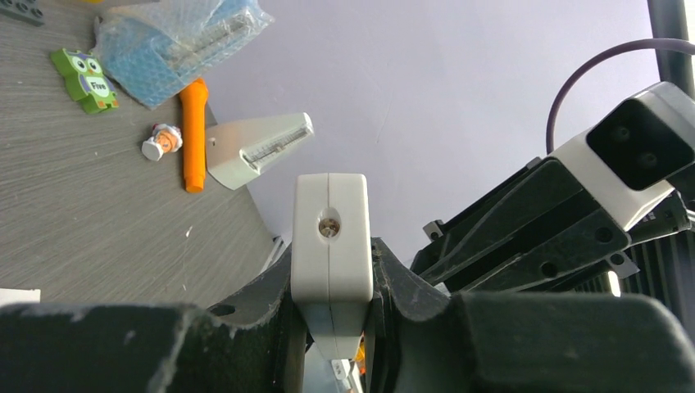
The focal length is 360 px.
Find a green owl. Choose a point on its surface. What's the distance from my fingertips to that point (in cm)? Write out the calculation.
Where the fingertips would meet: at (339, 241), depth: about 14.9 cm
Green owl: at (88, 85), depth: about 40.0 cm
Forward = object depth - fingertip depth = 40.0 - 14.9 = 25.1 cm
Right of the fingertips: about -29.3 cm
Down from the fingertips: about -14.6 cm
Distance = sqrt(forward^2 + right^2 + down^2) = sqrt(25.1^2 + (-29.3)^2 + (-14.6)^2) = 41.3 cm
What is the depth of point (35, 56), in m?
0.368
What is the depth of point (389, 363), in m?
0.073
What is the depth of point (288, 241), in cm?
88.5
